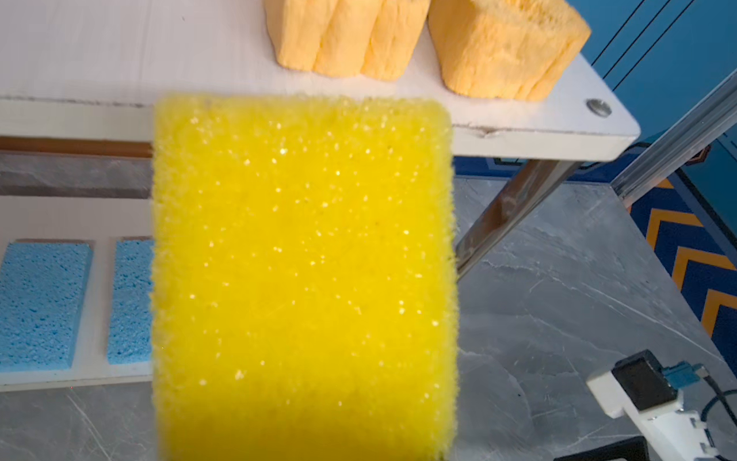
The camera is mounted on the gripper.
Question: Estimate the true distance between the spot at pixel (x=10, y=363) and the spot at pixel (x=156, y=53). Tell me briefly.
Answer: I get 31.0 cm.

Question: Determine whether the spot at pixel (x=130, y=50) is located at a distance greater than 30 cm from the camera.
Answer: no

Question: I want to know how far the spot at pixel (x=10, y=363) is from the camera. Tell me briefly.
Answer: The spot at pixel (x=10, y=363) sits about 28.3 cm away.

